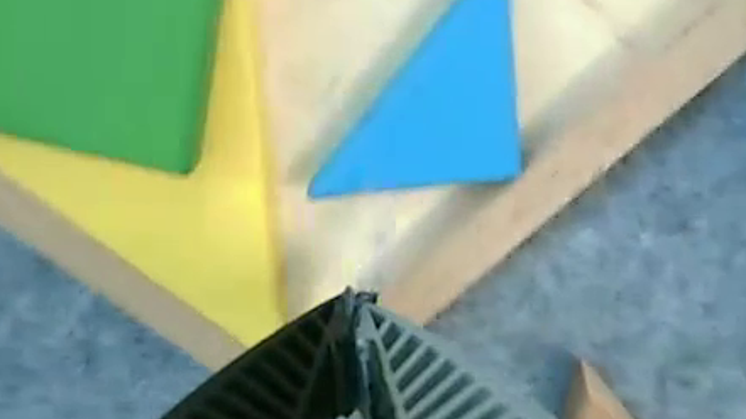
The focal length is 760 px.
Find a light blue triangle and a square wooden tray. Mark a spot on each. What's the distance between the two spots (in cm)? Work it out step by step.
Light blue triangle: pixel (438, 105), depth ≈ 11.4 cm
Square wooden tray: pixel (616, 105), depth ≈ 11.4 cm
Gap across the image ≈ 2.6 cm
Depth gap = 11.4 - 11.4 = 0.0 cm
Straight-line distance = sqrt(gap across the image^2 + depth gap^2) = sqrt(2.6^2 + 0.0^2) = 2.6 cm
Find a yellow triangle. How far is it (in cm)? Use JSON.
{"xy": [193, 232], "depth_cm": 12.2}
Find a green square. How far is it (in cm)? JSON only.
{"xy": [83, 10], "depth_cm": 9.9}
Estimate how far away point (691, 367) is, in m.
0.146
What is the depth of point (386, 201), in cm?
12.8
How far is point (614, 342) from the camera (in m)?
0.143
